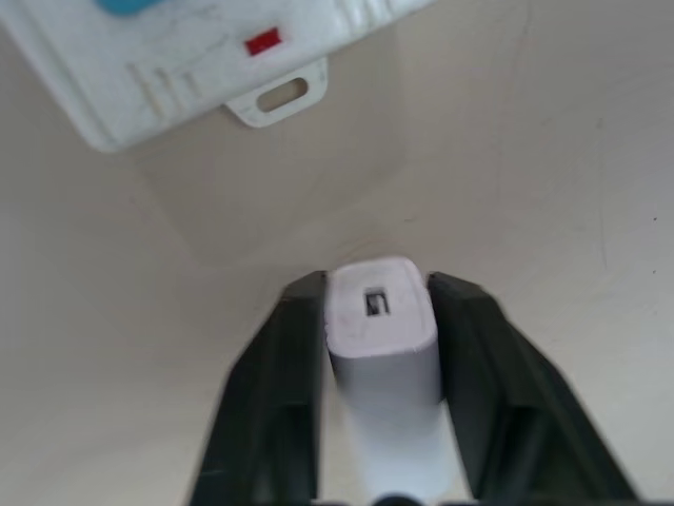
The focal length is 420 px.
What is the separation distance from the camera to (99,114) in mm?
67

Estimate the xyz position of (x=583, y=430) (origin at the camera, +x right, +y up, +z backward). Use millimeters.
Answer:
(39, -28, -65)

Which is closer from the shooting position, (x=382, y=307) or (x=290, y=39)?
(x=290, y=39)

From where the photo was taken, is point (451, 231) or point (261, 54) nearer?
point (261, 54)

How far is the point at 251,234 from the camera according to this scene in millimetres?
101

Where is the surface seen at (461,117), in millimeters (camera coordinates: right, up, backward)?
(29, 32, -98)

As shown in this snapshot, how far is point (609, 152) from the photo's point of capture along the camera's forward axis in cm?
10.8

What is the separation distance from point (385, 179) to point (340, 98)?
0.072ft

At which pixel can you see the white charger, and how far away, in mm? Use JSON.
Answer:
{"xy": [379, 317], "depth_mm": 90}

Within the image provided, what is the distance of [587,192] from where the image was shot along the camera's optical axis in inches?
4.41

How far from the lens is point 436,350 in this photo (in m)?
0.09

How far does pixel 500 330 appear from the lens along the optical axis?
7.5cm

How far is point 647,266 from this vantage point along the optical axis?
12.7 cm

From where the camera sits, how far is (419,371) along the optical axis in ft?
0.27

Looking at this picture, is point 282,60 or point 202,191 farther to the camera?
point 202,191

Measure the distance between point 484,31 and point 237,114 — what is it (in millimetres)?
57

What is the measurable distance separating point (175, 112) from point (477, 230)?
0.08m

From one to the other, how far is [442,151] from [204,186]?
5.6cm
